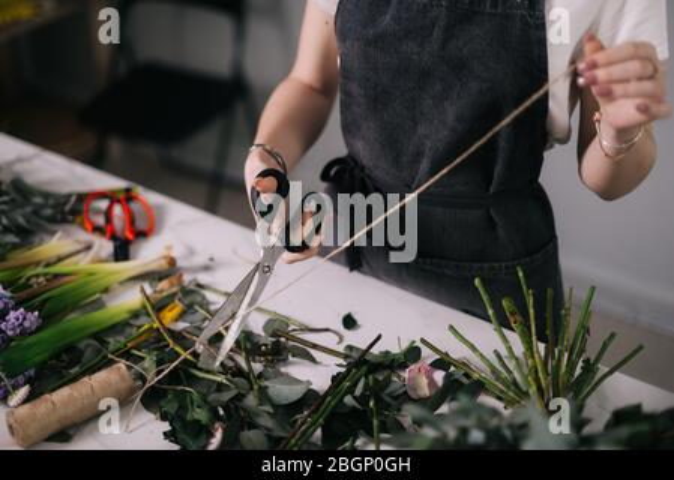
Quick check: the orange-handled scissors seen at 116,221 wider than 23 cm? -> Nope
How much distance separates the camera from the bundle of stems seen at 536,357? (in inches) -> Roughly 51.6 in
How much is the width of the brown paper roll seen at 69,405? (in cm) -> Roughly 4.2 cm
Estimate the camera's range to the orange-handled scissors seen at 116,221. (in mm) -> Roughly 1666 mm
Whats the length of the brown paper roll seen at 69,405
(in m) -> Roughly 0.148 m
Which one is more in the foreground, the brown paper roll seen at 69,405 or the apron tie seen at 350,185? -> The brown paper roll
